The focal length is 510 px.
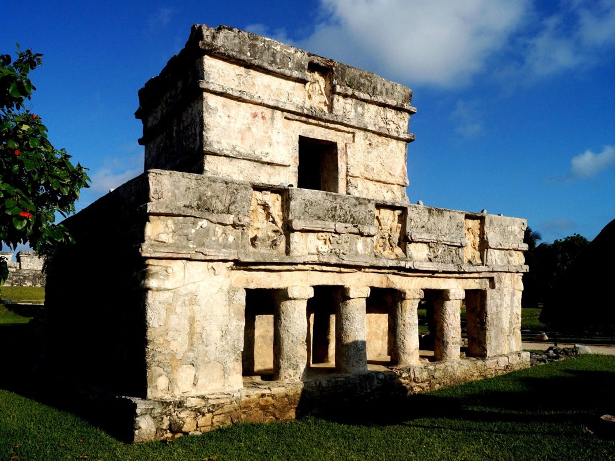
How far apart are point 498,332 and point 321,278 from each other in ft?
14.5

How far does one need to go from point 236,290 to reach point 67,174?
8.10 feet

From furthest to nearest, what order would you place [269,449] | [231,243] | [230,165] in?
[230,165] > [231,243] > [269,449]

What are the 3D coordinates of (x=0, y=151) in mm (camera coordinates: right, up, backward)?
(-2818, 722, -4632)

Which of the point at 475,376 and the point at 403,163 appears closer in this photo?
the point at 475,376

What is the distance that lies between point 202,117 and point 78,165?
11.3 feet

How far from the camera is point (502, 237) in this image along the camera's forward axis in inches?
397

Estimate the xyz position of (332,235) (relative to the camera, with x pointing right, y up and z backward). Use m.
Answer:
(0.36, -0.08, -7.56)

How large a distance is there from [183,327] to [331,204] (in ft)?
9.31

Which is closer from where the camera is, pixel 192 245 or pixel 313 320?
pixel 192 245

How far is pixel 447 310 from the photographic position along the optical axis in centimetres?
911

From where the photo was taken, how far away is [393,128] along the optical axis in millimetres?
11197

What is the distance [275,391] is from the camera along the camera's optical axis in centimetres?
669

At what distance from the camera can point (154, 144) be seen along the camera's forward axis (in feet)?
35.5

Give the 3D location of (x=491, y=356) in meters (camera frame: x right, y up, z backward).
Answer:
(3.43, -2.36, -9.66)

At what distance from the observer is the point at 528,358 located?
34.0 feet

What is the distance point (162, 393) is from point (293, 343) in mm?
1954

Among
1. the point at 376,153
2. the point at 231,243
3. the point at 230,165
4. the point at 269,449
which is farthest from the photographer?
the point at 376,153

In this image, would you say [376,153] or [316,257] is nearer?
[316,257]

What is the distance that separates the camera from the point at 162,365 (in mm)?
5879

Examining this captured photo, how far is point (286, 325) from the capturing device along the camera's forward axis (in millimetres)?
7081

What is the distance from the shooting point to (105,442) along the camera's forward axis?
18.1 ft

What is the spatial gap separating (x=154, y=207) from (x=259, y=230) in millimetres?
1586
